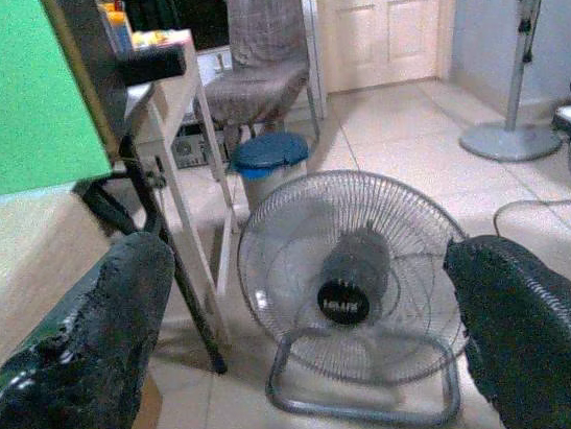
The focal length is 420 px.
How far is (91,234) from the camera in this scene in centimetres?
40.9

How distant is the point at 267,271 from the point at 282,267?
3.2 centimetres

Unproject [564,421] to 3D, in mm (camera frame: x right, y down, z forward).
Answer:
(43, 32, 65)

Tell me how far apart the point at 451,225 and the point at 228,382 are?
0.618m

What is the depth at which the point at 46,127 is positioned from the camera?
1.252 feet

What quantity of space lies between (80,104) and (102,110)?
1.51 inches

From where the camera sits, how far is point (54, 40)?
1.137 ft

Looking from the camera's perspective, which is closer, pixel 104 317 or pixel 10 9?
pixel 104 317

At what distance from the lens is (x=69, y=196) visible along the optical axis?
0.393m

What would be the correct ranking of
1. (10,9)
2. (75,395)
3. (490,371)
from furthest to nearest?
1. (10,9)
2. (490,371)
3. (75,395)

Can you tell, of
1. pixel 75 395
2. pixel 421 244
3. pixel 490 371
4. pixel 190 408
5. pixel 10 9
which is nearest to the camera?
pixel 75 395

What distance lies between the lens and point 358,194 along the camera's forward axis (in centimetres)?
66.6

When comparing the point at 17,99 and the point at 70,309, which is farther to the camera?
the point at 17,99

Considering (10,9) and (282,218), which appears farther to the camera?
(282,218)

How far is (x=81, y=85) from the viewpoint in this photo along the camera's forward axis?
15.16 inches

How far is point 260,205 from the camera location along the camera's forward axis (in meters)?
0.733

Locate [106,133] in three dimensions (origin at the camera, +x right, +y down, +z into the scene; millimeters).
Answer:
(-178, -81, 418)

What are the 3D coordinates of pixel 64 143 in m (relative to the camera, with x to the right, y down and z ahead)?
(-0.206, -0.066, 0.391)

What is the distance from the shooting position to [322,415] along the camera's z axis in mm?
864

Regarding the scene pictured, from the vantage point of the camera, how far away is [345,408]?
86.0 cm

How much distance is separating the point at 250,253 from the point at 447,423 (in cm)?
50.7

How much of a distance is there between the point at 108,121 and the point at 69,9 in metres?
0.105
